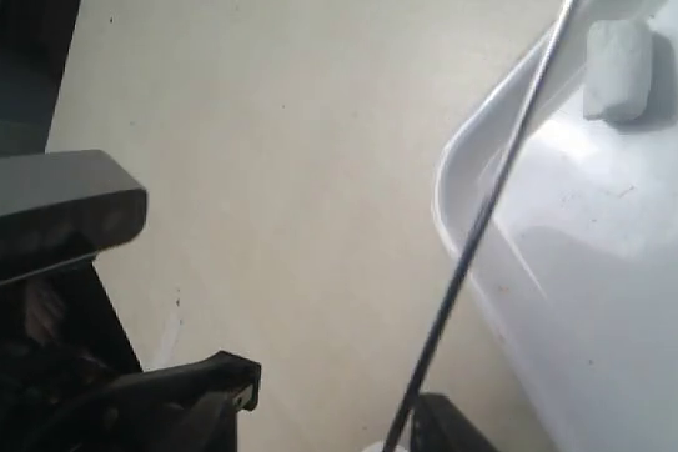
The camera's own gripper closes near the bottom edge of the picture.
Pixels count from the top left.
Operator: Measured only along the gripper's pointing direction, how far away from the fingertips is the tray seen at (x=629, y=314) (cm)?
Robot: 6.7 cm
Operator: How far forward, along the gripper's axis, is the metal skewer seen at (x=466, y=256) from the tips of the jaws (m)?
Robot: 0.108 m
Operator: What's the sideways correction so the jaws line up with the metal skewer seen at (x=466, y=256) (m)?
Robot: 0.052 m right
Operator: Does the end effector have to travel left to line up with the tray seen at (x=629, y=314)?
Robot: nope
